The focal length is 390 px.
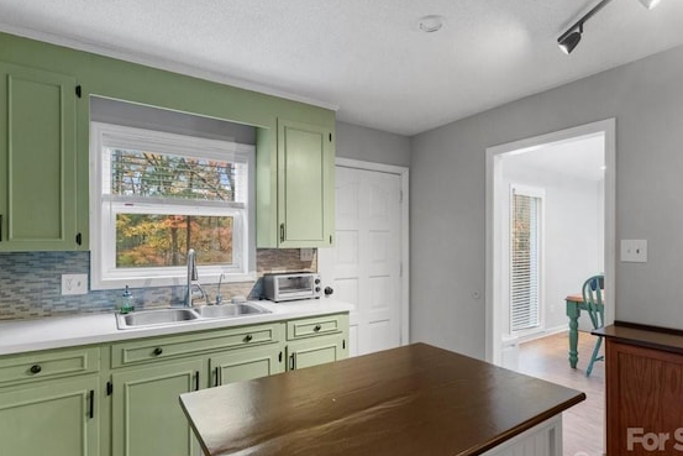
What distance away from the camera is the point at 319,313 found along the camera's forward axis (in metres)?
2.66

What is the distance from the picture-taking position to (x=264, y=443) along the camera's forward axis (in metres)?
1.00

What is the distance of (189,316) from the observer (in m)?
2.64

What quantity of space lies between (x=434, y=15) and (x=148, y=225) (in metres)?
2.20

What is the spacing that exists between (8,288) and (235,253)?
4.34ft

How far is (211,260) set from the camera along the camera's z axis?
295cm

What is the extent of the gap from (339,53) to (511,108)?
5.13 ft

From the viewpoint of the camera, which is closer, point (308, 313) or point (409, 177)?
point (308, 313)

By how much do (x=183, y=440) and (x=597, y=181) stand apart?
6.61 m

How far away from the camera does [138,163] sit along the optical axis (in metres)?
2.68

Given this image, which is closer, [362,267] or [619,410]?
[619,410]

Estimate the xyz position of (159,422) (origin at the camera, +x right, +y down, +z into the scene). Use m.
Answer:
(-1.00, 1.07, 2.15)

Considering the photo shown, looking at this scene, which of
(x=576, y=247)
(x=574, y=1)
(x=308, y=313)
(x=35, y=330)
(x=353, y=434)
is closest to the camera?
(x=353, y=434)

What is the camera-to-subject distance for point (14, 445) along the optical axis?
1.83 metres

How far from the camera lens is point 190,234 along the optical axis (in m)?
2.87

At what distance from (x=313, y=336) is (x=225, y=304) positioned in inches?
27.2

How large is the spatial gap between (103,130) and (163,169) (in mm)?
414

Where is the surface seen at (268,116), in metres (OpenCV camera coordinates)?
(-0.52, -0.80, 2.83)

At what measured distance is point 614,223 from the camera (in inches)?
92.0

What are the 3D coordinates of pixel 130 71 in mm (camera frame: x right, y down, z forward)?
(-1232, -916, 2339)

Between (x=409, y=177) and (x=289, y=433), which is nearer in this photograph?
(x=289, y=433)

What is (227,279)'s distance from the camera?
292 cm

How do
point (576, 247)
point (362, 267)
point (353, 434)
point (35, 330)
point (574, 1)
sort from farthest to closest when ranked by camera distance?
point (576, 247) → point (362, 267) → point (35, 330) → point (574, 1) → point (353, 434)
